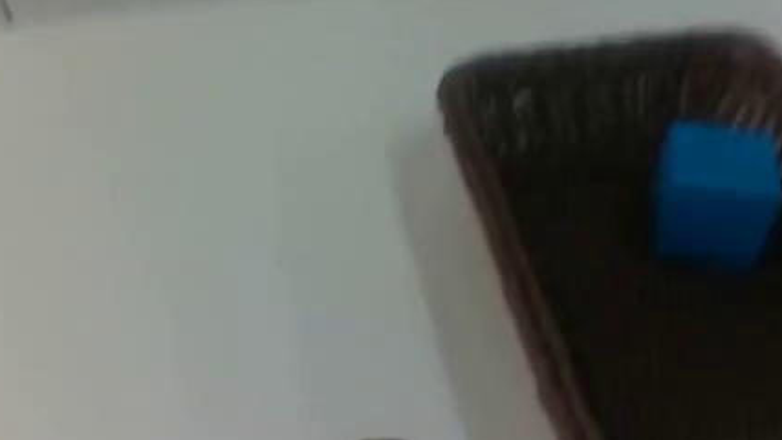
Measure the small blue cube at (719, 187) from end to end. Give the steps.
True size ≈ 7.0 cm
Endpoints: (710, 267), (726, 126)
Size in the image = √((726 - 710)² + (267 - 126)²) = 142 px
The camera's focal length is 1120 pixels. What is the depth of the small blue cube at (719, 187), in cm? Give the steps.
Distance = focal length × true size / size in the image = 1120 × 7.0 / 142 = 55.2 cm
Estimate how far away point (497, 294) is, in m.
0.567
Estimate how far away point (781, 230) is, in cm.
58.0
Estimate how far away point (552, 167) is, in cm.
62.5
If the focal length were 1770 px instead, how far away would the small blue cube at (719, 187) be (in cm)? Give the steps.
Distance = focal length × true size / size in the image = 1770 × 7.0 / 142 = 87.3 cm
